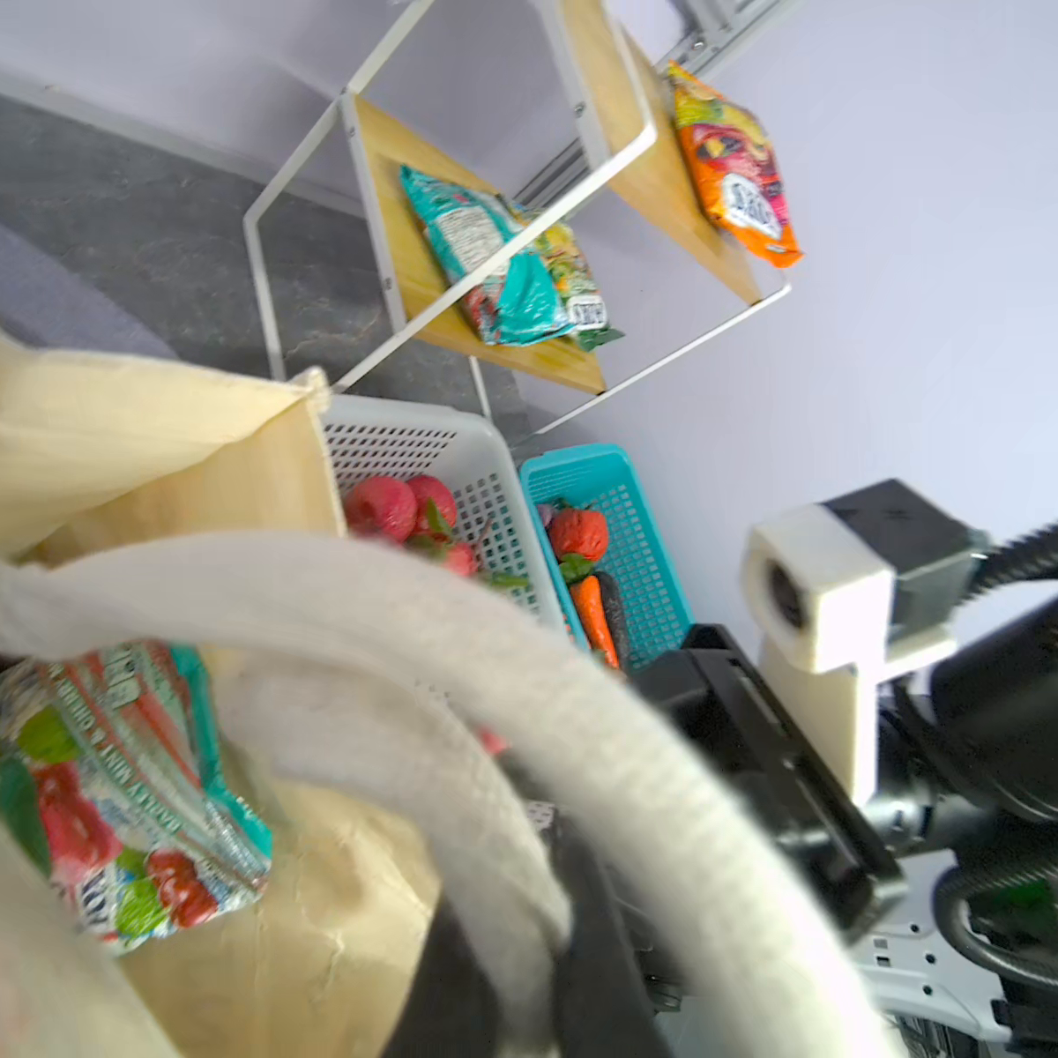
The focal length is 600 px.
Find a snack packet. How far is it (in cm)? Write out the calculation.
Pixel: (719, 134)
Edge pixels: (704, 84), (766, 259)
Apparent size = sqrt((766 - 704)^2 + (259 - 84)^2) = 186 px
True size ≈ 15.0 cm
Depth = focal length * true size / apparent size = 600 * 15.0 / 186 = 48.4 cm
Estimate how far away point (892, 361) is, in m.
0.633
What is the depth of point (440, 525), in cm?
52.6
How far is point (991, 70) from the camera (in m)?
0.560
